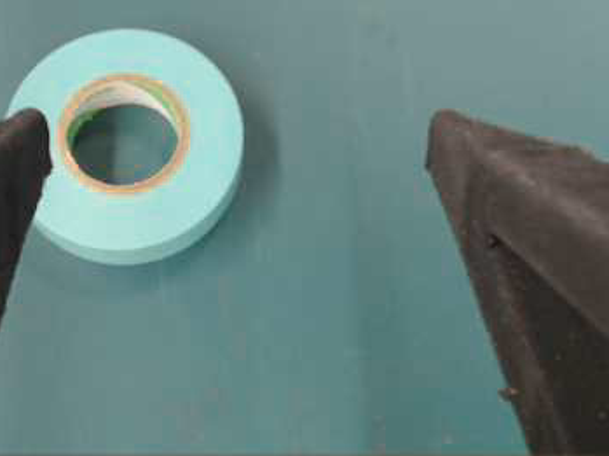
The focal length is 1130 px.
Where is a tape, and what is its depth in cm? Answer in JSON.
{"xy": [142, 221], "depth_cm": 24.4}
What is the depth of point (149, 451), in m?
0.234
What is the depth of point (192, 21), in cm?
27.8
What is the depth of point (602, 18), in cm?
27.8
